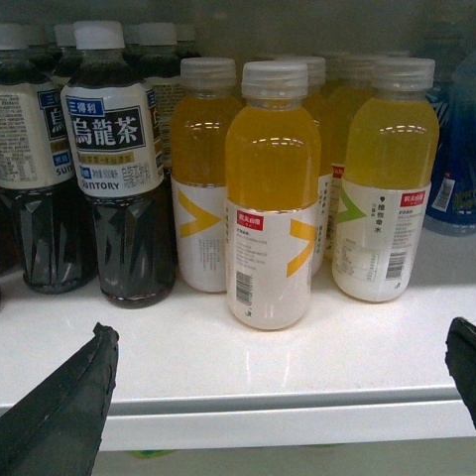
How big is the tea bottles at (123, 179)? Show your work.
Real size ≈ 20.2 cm
Edge pixels: (91, 21), (149, 303)
Size in the image = √((149 - 91)² + (303 - 21)²) = 288 px
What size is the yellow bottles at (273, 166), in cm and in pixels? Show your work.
Real size ≈ 18.1 cm
Edge pixels: (273, 61), (273, 329)
Size in the image = 329 - 61 = 268 px
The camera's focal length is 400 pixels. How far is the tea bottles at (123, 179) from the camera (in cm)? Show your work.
Depth = focal length × real size / size in the image = 400 × 20.2 / 288 = 28.1 cm
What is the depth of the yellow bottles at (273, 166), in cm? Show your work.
Depth = focal length × real size / size in the image = 400 × 18.1 / 268 = 27.0 cm
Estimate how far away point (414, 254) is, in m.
0.315
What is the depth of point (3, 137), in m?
0.271
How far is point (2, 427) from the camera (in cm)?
6.7
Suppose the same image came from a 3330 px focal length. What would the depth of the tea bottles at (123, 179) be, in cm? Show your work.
Depth = focal length × real size / size in the image = 3330 × 20.2 / 288 = 233.6 cm
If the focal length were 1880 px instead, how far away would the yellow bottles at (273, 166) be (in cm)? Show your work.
Depth = focal length × real size / size in the image = 1880 × 18.1 / 268 = 127.0 cm
